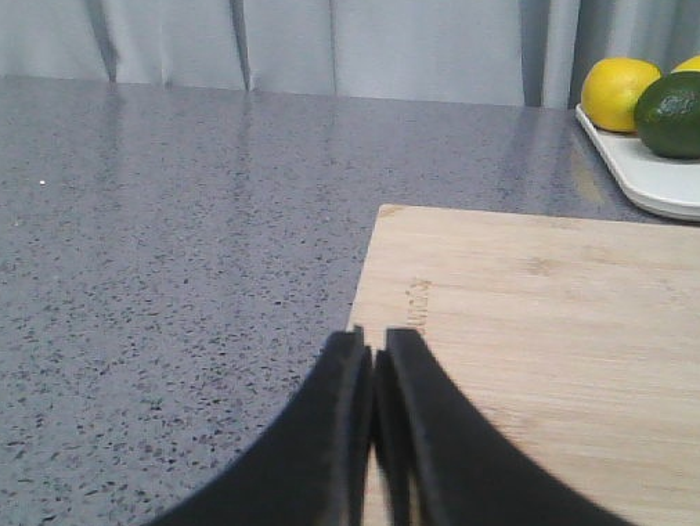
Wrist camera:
Can you tell me which is farther away, the spot at (x=681, y=159) or the wooden cutting board at (x=594, y=357)?
Answer:
spot at (x=681, y=159)
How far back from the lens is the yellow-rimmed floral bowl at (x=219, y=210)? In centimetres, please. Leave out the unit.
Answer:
no yellow-rimmed floral bowl visible
Need depth of the spot at (x=296, y=364) from the camera. In centimetres, please. Leave out the unit.
Answer:
26.6
